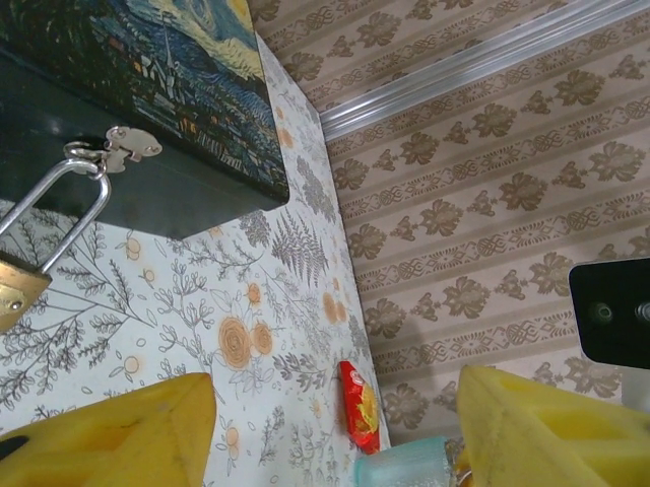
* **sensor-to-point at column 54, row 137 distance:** 13.9 cm
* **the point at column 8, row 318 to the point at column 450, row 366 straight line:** 57.5 cm
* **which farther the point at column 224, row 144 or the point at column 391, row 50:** The point at column 391, row 50
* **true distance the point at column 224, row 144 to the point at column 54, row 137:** 7.5 cm
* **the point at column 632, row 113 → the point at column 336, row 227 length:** 48.5 cm
